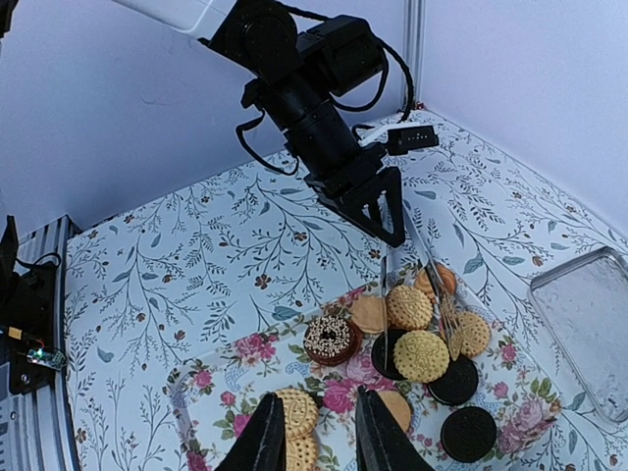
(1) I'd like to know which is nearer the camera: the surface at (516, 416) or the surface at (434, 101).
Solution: surface at (516, 416)
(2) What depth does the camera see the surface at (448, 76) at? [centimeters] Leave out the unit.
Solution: 57.5
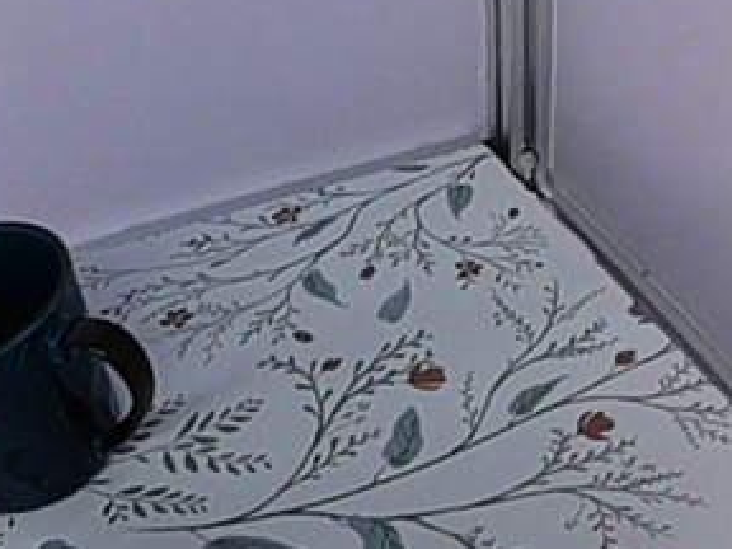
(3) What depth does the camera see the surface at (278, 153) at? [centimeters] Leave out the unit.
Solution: 50.9
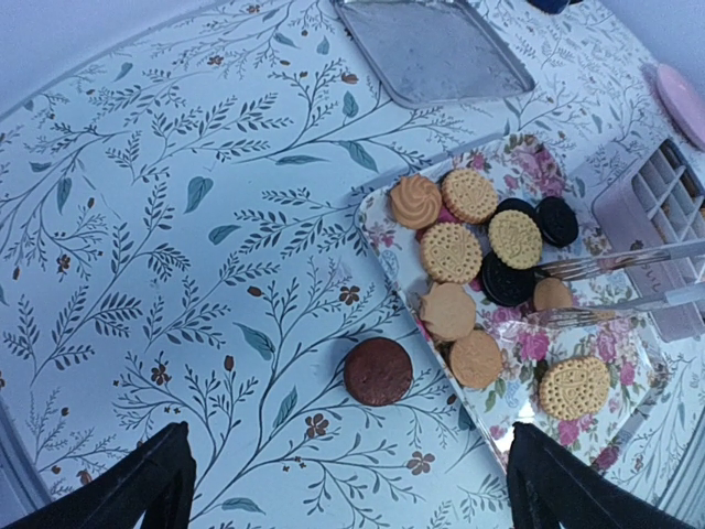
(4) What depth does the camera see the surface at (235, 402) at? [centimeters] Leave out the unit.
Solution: 21.9
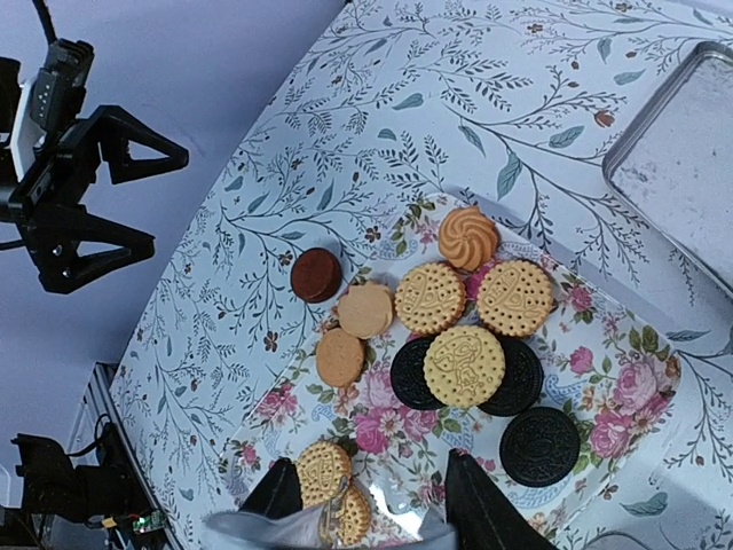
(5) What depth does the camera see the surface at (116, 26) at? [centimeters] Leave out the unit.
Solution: 33.6
